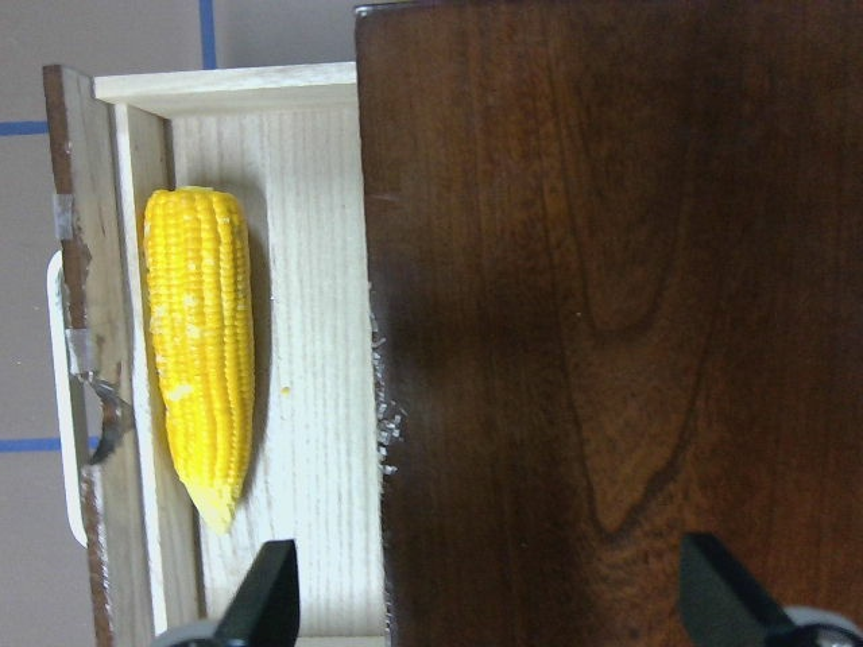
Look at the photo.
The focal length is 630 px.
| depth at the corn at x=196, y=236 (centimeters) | 32.4 |
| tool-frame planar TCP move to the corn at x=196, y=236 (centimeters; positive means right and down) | [-13.8, -8.5] |
